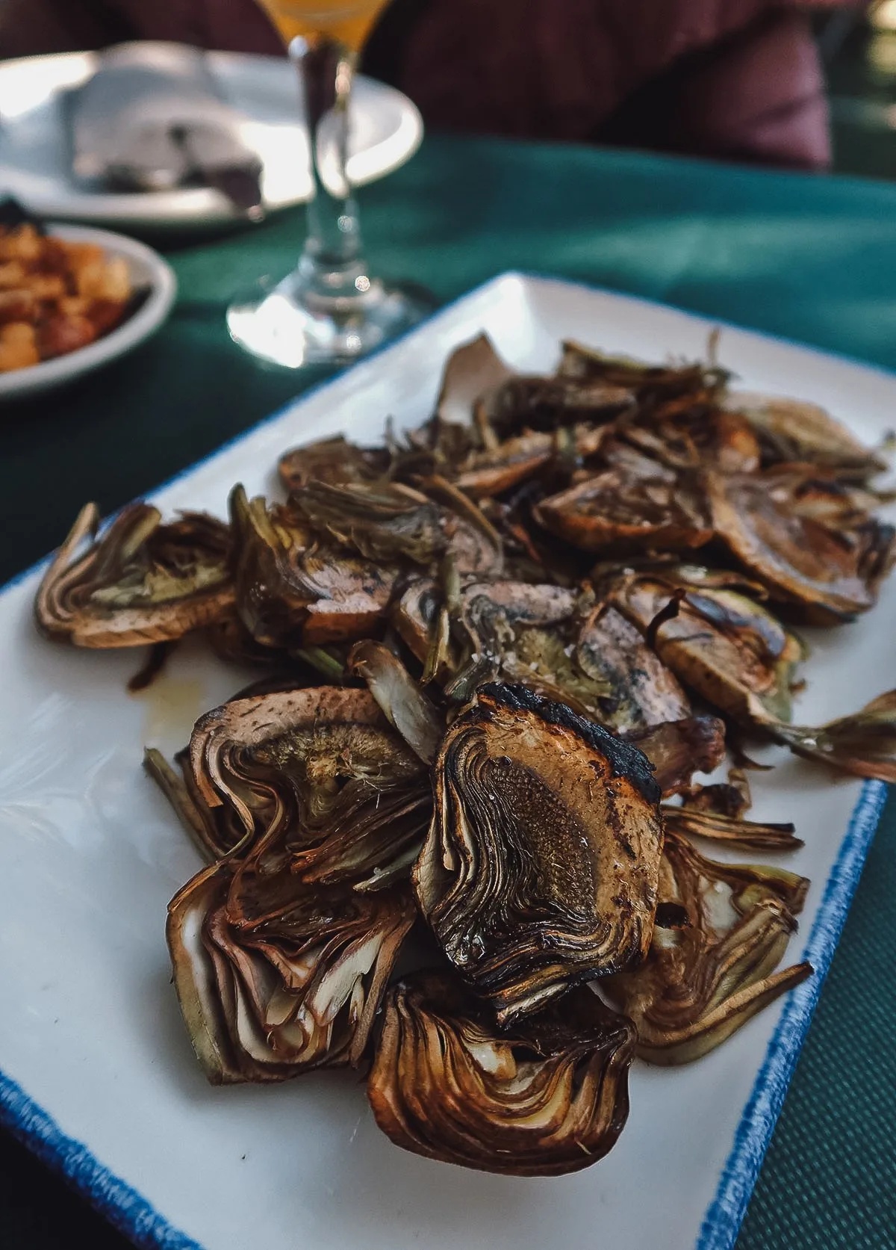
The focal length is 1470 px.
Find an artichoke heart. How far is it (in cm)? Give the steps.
Location: (537, 849)
Endpoints: (528, 689), (543, 1006)
Size in the image = √((543 - 528)² + (1006 - 689)²) = 317 px
True size ≈ 5.9 cm
Distance = focal length · true size / size in the image = 1470 · 5.9 / 317 = 27.4 cm
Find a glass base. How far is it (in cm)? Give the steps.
Location: (320, 321)
Endpoints: (228, 326), (432, 309)
Size in the image = √((432 - 228)² + (326 - 309)²) = 205 px
True size ≈ 6.3 cm
Distance = focal length · true size / size in the image = 1470 · 6.3 / 205 = 45.2 cm
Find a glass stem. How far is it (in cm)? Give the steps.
Location: (329, 178)
Endpoints: (321, 38), (337, 310)
Size in the image = √((337 - 321)² + (310 - 38)²) = 272 px
True size ≈ 8.4 cm
Distance = focal length · true size / size in the image = 1470 · 8.4 / 272 = 45.4 cm
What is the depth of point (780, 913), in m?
0.28
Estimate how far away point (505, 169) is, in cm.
55.4
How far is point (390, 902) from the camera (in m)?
0.28
